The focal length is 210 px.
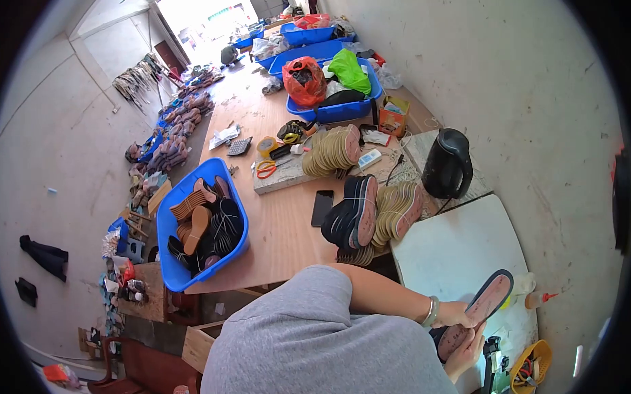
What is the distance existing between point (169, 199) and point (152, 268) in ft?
2.530

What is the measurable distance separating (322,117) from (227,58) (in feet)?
15.028

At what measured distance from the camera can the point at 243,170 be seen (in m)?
1.112

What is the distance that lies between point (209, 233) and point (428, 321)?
0.887 m

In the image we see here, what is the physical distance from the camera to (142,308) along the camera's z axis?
3.459 ft

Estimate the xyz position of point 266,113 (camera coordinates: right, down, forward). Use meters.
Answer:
(-0.338, -0.581, 1.340)

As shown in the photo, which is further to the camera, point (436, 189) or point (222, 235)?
point (222, 235)

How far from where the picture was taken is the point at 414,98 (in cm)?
107.4

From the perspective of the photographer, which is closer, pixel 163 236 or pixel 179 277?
pixel 179 277

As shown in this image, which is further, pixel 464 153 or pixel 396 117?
pixel 396 117

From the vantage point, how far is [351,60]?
3.427ft

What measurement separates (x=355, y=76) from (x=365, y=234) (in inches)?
35.02

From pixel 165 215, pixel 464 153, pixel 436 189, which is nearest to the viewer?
pixel 464 153

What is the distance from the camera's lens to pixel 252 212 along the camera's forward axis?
3.149ft

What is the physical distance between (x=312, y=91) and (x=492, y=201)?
3.281ft

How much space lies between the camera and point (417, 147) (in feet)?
2.764

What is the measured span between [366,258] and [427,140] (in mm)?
612

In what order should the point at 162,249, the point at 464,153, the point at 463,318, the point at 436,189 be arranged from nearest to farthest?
the point at 463,318, the point at 464,153, the point at 436,189, the point at 162,249

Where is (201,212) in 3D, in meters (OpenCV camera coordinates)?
(-0.502, 0.068, 0.826)

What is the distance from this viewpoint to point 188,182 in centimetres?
99.0

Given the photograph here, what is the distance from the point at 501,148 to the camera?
1.782ft

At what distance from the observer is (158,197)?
139.1cm

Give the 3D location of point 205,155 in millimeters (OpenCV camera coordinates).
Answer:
(-757, -292, 1287)
